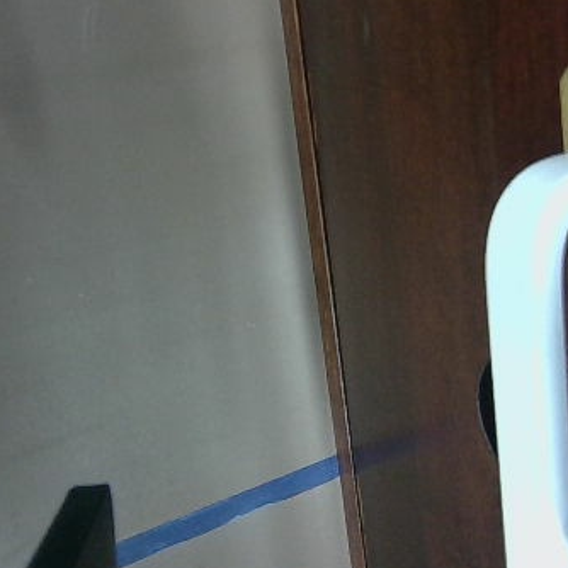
**Question:** As viewed from the wrist camera, by how much is the white loop handle located at (536, 383) above or below the gripper's line, in cm?
**Answer:** 2.6 cm up.

**Question:** Must the jaws be moved left so they line up with the white loop handle located at (536, 383)? Yes or no?
**Answer:** No.

